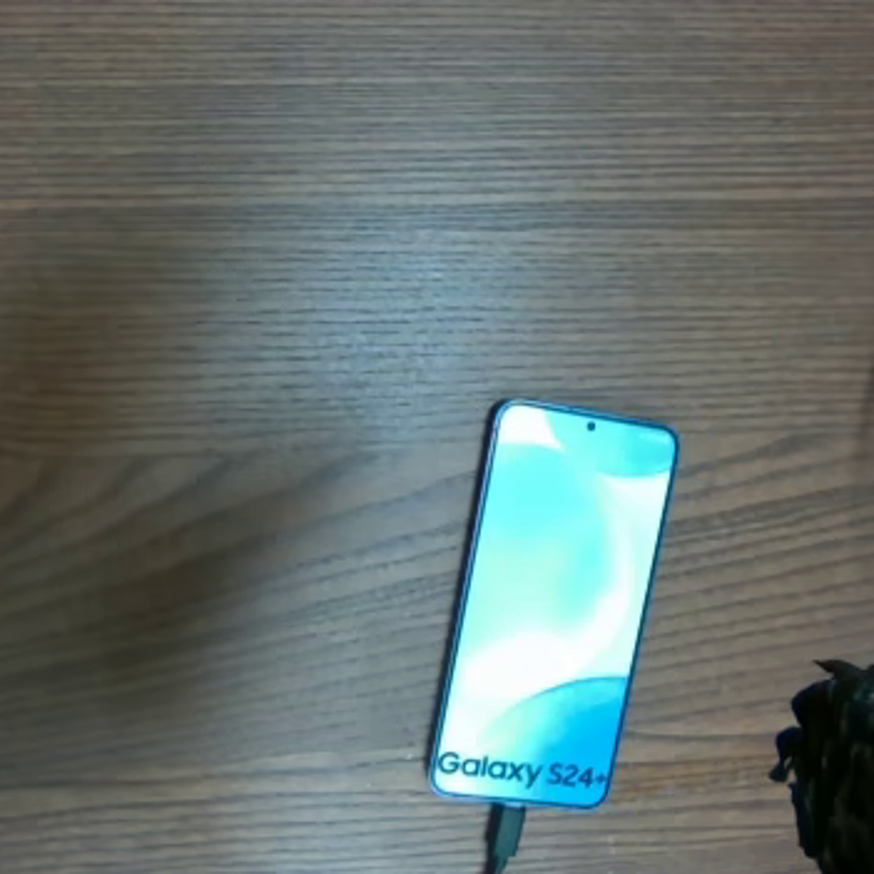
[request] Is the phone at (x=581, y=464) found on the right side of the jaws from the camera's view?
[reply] Yep
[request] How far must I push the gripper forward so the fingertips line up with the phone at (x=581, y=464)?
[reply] 20.5 cm
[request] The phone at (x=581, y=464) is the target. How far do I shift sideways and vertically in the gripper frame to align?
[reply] Right 8.6 cm, down 6.9 cm
